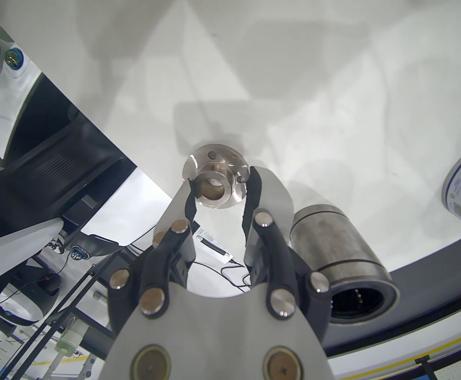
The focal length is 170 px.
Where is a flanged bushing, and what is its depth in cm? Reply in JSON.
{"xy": [215, 172], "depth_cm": 11.8}
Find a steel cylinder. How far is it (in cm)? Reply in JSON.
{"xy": [338, 252], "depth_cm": 10.1}
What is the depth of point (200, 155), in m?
0.131
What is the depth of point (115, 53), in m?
0.118
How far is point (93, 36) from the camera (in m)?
0.114
